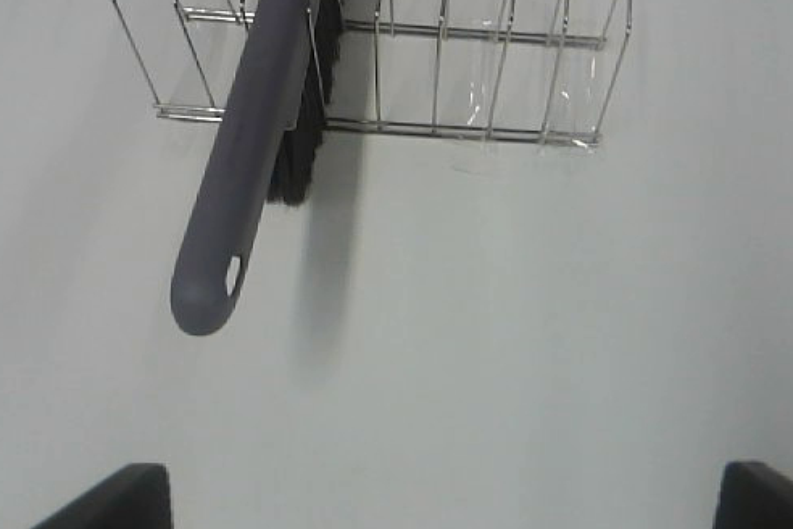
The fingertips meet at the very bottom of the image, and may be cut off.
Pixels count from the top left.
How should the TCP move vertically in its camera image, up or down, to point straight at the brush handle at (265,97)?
up
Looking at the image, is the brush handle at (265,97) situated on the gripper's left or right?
left
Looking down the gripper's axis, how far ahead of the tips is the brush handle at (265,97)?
~32.3 cm
